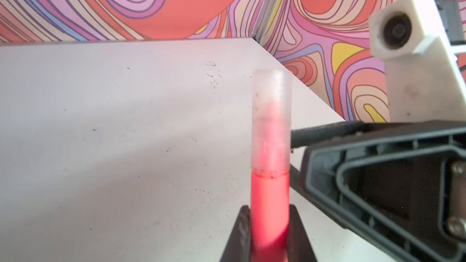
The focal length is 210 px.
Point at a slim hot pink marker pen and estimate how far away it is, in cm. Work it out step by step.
Pixel: (266, 221)
Edge pixels: (251, 180), (289, 180)
Span in the image = 289 - 251 = 38 px
Physical span ≈ 1.3 cm
Depth = focal length * physical span / span in the image = 210 * 1.3 / 38 = 7.2 cm
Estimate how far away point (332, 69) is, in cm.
69.2
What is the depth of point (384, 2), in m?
0.561
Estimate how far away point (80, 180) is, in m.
0.260
